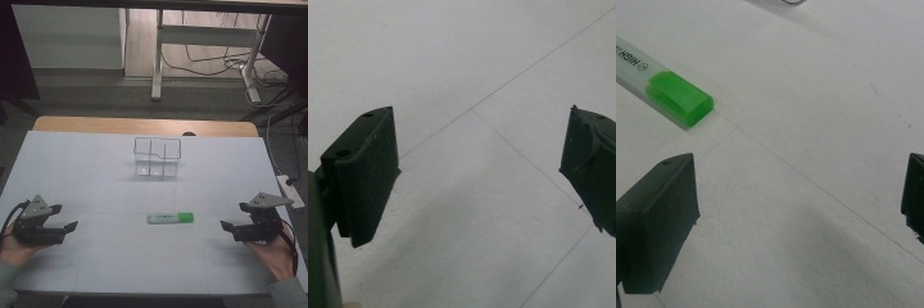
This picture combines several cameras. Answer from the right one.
- Estimate how far from the lens the green cap near x=680, y=98 is. In cm, please.
= 17.4
- Let's figure out how wide the green cap near x=680, y=98 is. In cm, please.
= 2.2
- I need the length of the green cap near x=680, y=98. In cm, please.
= 4.3
